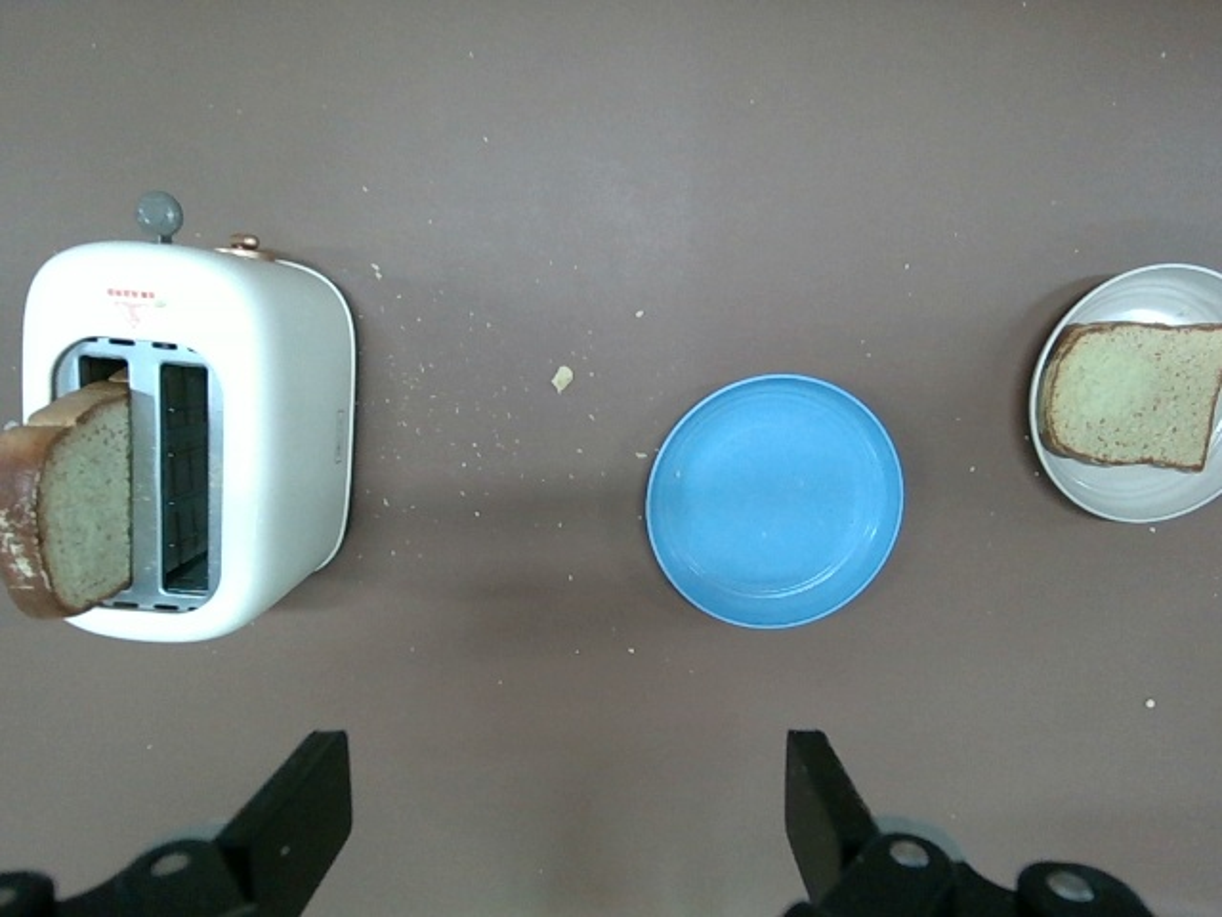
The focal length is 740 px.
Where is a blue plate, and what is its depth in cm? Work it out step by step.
Position in the image: (774, 501)
Edges: (646, 501), (902, 501)
Size in pixels = 902 - 646 = 256 px
Real size ≈ 19.8 cm
Distance from the camera = focal length * real size / size in pixels = 740 * 19.8 / 256 = 57.2 cm
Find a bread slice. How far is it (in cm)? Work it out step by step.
Position in the image: (65, 463)
Edges: (65, 396), (65, 616)
Size in pixels = 616 - 396 = 220 px
Real size ≈ 10.6 cm
Distance from the camera = focal length * real size / size in pixels = 740 * 10.6 / 220 = 35.7 cm
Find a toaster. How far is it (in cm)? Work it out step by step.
Position in the image: (231, 339)
Edges: (189, 247), (189, 640)
Size in pixels = 640 - 247 = 393 px
Real size ≈ 21.6 cm
Distance from the camera = focal length * real size / size in pixels = 740 * 21.6 / 393 = 40.7 cm
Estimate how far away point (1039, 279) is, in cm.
56.6
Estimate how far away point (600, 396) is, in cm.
56.5
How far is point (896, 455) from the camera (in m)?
0.556
